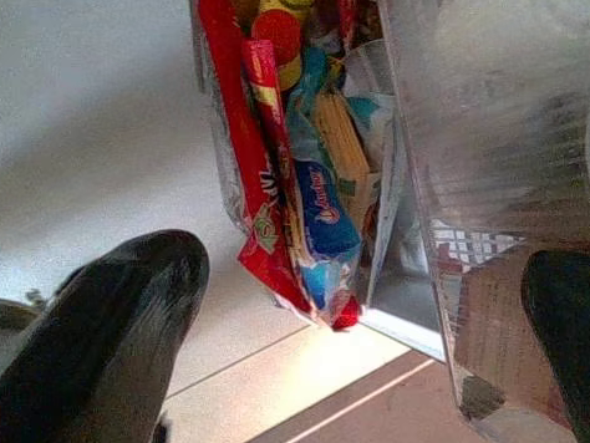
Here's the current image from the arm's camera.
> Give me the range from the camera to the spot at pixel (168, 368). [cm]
8.9
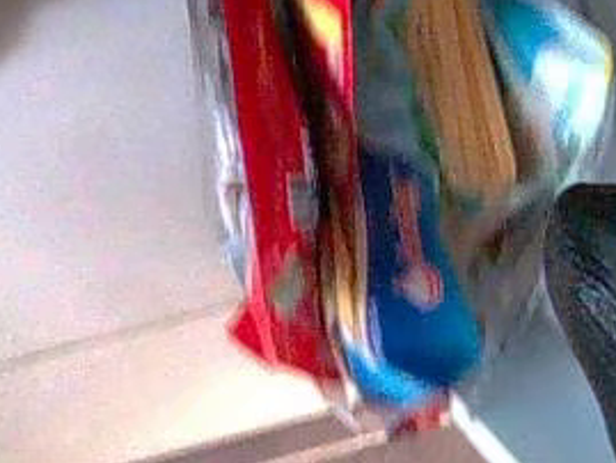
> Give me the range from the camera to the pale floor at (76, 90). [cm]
60.5
